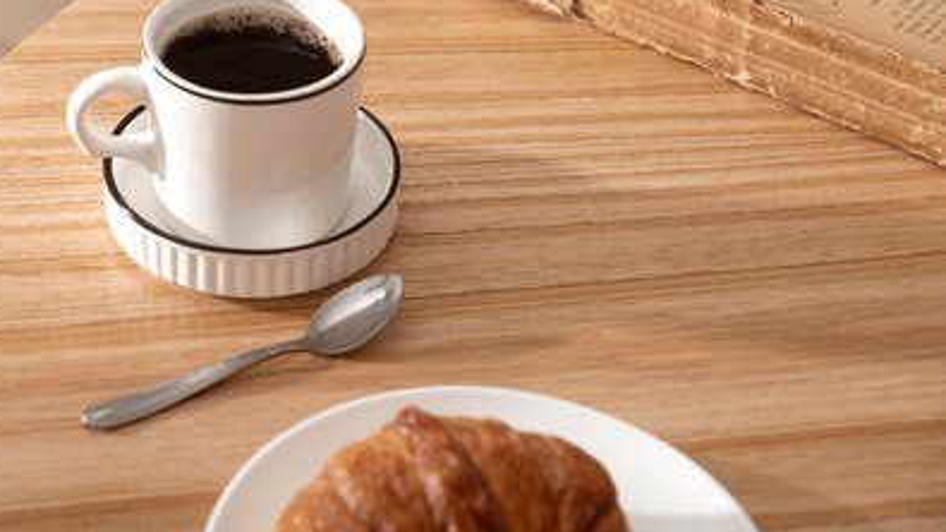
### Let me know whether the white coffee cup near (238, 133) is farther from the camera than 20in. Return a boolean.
true

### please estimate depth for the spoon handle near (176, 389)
100.0cm

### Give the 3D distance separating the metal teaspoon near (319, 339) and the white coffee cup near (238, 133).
7.8cm

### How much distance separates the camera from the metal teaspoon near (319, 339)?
102.1cm

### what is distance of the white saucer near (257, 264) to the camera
103.6cm

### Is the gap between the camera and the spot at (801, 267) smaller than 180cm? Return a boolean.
true

